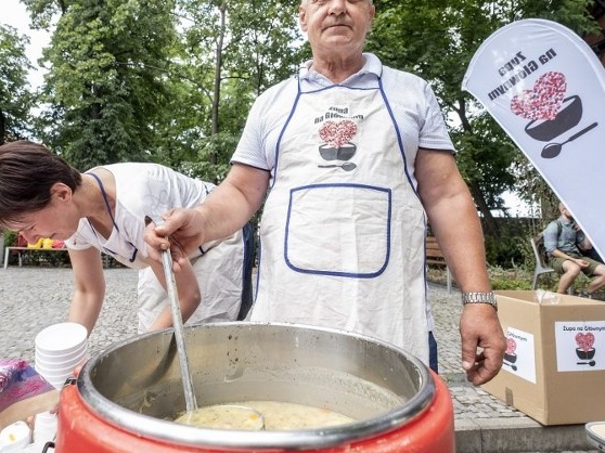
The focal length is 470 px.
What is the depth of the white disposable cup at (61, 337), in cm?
142.2
